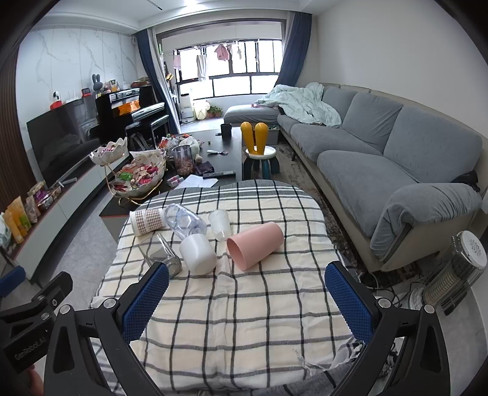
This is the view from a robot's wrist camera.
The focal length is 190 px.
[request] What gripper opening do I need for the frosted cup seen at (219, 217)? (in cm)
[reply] 4.4 centimetres
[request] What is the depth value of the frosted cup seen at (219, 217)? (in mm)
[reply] 450 millimetres
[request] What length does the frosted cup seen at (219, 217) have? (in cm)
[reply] 7.7 centimetres
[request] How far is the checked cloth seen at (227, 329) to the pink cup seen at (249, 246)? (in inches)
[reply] 6.4 inches
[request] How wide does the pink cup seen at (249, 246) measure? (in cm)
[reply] 6.6 centimetres
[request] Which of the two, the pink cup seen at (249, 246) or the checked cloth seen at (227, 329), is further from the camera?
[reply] the pink cup
